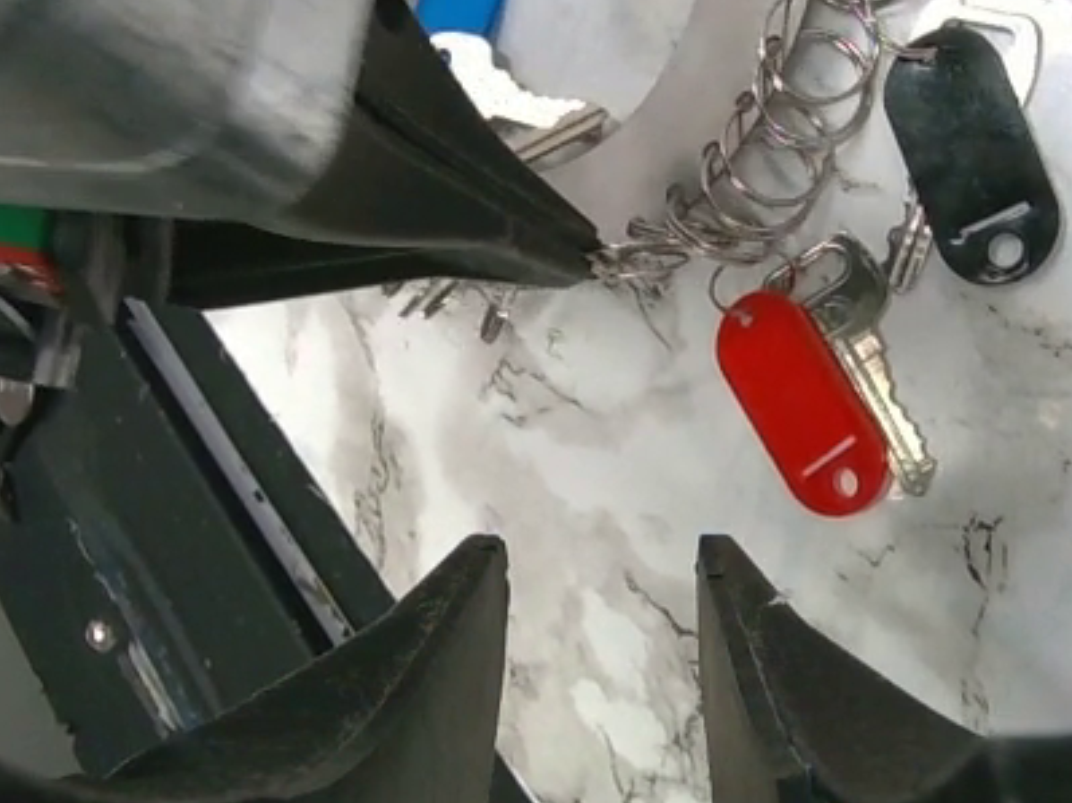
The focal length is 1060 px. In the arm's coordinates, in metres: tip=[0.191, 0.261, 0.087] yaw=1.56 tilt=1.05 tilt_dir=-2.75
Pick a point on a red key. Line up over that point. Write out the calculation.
Red key: pixel (791, 388)
Going straight down, the gripper lands at: (823, 532)
Offset right in the picture ≈ -0.003 m
Offset up in the picture ≈ 0.028 m
Picture right, in the arm's axes = (cos(yaw), sin(yaw)) = (cos(1.56), sin(1.56)) = (0.011, 1.000)
Picture up, in the arm's axes = (-sin(yaw), cos(yaw)) = (-1.000, 0.011)
Move = offset right × picture right + offset up × picture up = -0.003 × (0.011, 1.000) + 0.028 × (-1.000, 0.011) = (-0.028, -0.003) m
New position = tip + move = (0.191, 0.261) + (-0.028, -0.003) = (0.163, 0.258) m
Distance to move = √((-0.028)² + (-0.003)²) = 0.028 m
Already lined up (within 0.02 m)? 0.028 ≥ 0.02, so no
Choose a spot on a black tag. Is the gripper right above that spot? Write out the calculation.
Black tag: pixel (952, 106)
Going straight down, the gripper lands at: (823, 532)
Offset right in the picture ≈ 0.031 m
Offset up in the picture ≈ 0.077 m
Picture right, in the arm's axes = (cos(yaw), sin(yaw)) = (cos(1.56), sin(1.56)) = (0.011, 1.000)
Picture up, in the arm's axes = (-sin(yaw), cos(yaw)) = (-1.000, 0.011)
Move = offset right × picture right + offset up × picture up = 0.031 × (0.011, 1.000) + 0.077 × (-1.000, 0.011) = (-0.077, 0.032) m
New position = tip + move = (0.191, 0.261) + (-0.077, 0.032) = (0.114, 0.293) m
Distance to move = √((-0.077)² + 0.032²) = 0.083 m
Lined up (within 0.02 m)? 0.083 ≥ 0.02, so no
